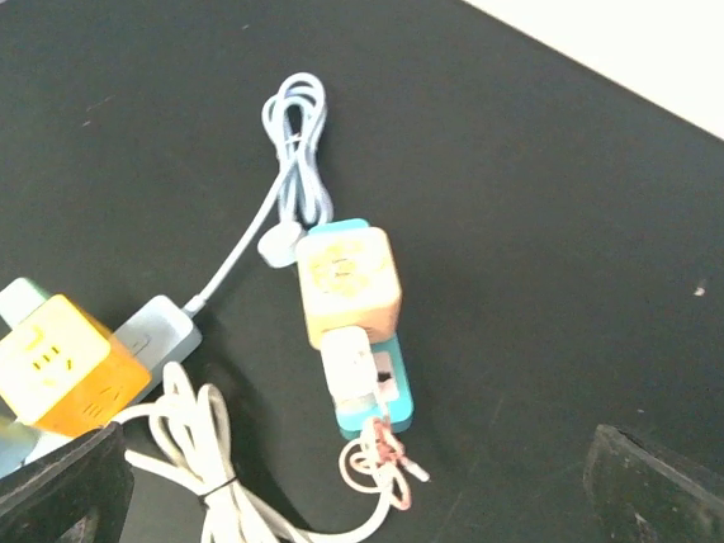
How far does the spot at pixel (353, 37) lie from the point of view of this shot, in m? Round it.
~0.54 m.
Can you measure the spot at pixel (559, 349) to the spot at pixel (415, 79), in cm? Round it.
~30 cm.
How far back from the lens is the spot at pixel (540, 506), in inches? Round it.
~12 in.
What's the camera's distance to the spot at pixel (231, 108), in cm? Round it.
~50 cm.
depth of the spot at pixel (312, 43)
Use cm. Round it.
~54 cm.
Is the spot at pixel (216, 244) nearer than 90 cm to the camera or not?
Yes.
